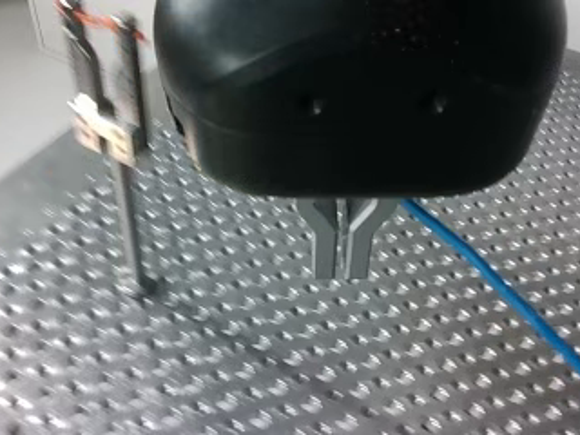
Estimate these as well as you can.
Input: Figure out whether pixel 9,67 or pixel 428,258 is nearer the camera.
1. pixel 9,67
2. pixel 428,258
Output: 2
Input: Figure out whether pixel 399,96 or pixel 17,75 is nearer the camera.
1. pixel 399,96
2. pixel 17,75
Output: 1
Input: Figure out whether pixel 98,147 or pixel 348,408 is nearer the camera.
1. pixel 98,147
2. pixel 348,408
Output: 1
